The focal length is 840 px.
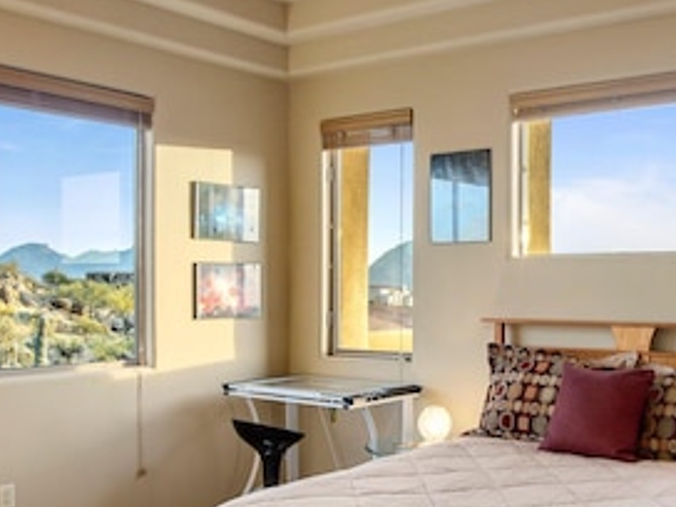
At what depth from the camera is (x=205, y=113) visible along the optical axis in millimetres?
5028

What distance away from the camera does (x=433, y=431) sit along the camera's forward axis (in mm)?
4390

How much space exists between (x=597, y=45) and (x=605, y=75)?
0.16 meters

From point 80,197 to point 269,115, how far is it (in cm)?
130

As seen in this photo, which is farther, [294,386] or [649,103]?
[294,386]

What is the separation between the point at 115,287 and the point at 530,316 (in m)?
2.19

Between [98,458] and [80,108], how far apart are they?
1763mm

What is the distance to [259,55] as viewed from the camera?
203 inches

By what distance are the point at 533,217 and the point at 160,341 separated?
6.95 feet

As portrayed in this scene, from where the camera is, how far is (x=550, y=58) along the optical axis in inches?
164

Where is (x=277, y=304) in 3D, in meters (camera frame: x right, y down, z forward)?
(-0.35, 0.32, 5.37)

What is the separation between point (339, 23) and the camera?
481 centimetres

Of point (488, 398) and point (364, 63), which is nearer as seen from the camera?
point (488, 398)

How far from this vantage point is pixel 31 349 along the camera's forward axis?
4378 mm

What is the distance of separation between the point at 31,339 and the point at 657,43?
3.32 m

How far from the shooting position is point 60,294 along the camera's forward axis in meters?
4.49

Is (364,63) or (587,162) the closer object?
(587,162)

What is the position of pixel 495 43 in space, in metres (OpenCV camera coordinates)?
(0.84, -1.10, 4.38)

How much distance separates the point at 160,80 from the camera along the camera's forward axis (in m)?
4.82

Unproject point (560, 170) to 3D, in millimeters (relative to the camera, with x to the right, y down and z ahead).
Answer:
(1156, -434, 4235)

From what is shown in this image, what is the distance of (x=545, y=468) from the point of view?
302 cm
